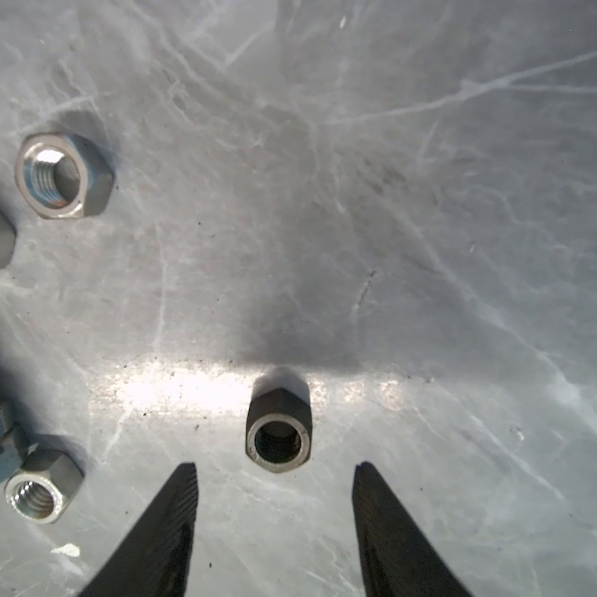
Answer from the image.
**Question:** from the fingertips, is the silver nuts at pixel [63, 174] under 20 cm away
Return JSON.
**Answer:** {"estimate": true}

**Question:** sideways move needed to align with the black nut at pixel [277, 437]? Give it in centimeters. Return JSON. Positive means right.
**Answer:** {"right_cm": 0.2}

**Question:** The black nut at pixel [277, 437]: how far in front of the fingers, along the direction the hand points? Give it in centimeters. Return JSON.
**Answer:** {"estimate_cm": 2.6}

